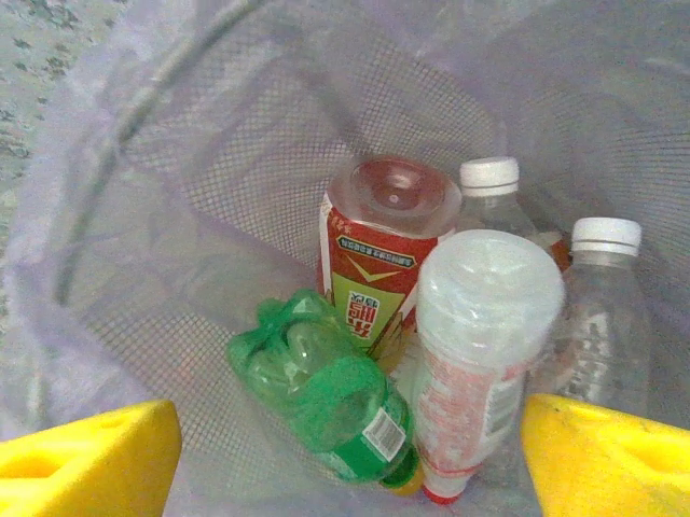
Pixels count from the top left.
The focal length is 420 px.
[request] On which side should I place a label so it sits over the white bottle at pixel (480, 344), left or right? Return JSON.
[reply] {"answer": "right"}
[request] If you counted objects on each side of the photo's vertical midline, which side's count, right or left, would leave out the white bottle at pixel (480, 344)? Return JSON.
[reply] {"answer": "left"}
